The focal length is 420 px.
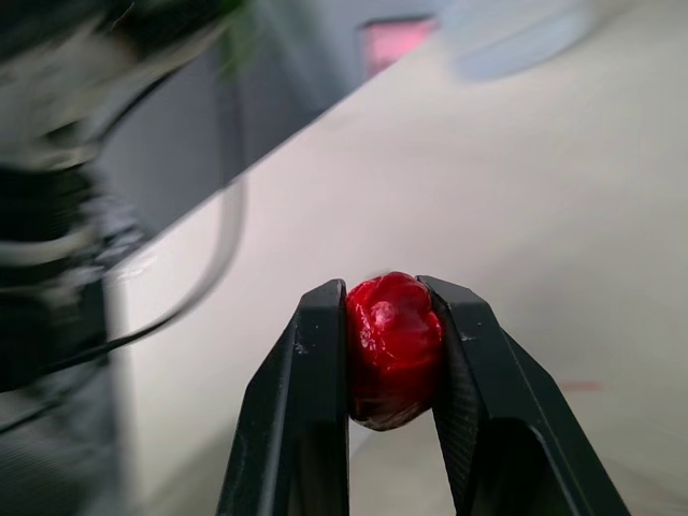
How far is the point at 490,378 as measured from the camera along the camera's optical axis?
2.40 inches

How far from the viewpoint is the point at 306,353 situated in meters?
0.07

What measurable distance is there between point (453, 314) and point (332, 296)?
2.2cm

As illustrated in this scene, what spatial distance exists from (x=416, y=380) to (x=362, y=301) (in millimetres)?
17

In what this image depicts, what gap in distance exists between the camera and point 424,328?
73mm

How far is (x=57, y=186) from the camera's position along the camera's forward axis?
0.640 ft

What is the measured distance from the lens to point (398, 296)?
77 millimetres

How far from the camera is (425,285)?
0.09 m

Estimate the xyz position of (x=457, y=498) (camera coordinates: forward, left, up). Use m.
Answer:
(0.069, -0.019, -0.040)

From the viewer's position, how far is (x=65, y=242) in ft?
0.69

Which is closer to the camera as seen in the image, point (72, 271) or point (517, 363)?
point (517, 363)

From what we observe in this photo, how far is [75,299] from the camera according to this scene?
241 mm

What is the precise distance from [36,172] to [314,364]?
0.19 meters

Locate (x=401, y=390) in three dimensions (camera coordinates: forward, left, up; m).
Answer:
(0.071, -0.010, -0.022)

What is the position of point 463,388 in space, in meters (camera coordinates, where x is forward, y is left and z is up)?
(0.064, -0.018, -0.020)

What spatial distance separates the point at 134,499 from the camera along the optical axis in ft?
0.97

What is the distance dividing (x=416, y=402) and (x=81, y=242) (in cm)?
21.5

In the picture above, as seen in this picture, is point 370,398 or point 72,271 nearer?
point 370,398

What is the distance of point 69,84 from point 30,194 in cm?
5.6

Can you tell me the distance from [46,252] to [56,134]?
0.06m

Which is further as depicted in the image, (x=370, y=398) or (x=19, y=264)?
(x=19, y=264)
